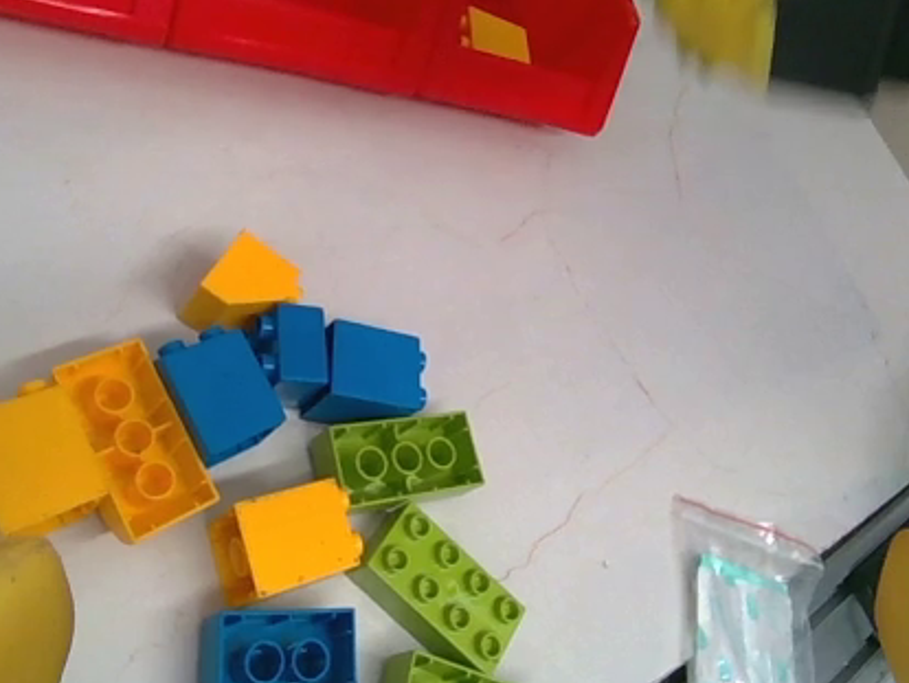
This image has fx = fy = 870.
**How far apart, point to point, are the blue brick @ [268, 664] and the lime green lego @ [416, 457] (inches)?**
3.6 inches

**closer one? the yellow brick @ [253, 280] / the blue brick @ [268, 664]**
The blue brick

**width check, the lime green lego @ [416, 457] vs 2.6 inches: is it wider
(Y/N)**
N

